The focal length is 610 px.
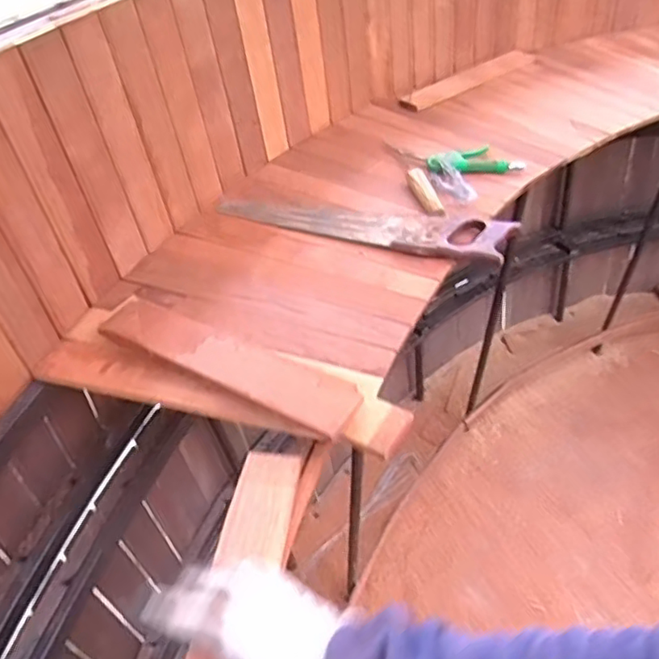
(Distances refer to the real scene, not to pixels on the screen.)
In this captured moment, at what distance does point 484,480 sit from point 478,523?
0.424 feet

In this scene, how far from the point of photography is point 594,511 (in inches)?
59.58

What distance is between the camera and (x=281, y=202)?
40.25 inches

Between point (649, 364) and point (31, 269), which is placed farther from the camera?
point (649, 364)

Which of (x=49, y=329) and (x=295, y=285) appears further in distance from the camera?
(x=295, y=285)

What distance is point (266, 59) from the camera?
106.8cm

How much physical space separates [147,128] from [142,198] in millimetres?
97

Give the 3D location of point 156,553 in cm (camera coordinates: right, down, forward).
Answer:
(-30.1, 39.2, 105.6)

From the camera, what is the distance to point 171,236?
3.130 feet

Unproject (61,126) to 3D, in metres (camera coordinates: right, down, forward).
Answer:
(-0.329, -0.250, 0.755)

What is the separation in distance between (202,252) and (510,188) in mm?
513

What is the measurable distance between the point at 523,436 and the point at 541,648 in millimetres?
1356

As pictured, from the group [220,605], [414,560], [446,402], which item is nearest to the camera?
[220,605]

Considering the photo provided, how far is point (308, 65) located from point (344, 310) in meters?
0.58

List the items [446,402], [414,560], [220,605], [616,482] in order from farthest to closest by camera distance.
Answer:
[446,402], [616,482], [414,560], [220,605]

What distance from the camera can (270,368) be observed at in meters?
0.70

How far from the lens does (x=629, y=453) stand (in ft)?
5.32

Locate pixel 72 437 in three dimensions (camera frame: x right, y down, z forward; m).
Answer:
(-0.381, 0.160, 0.898)

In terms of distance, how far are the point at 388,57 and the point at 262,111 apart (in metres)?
0.36

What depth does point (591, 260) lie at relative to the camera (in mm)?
1881

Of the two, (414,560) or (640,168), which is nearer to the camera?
(414,560)

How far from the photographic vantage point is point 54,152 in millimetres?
750

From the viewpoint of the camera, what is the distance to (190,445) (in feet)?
3.68
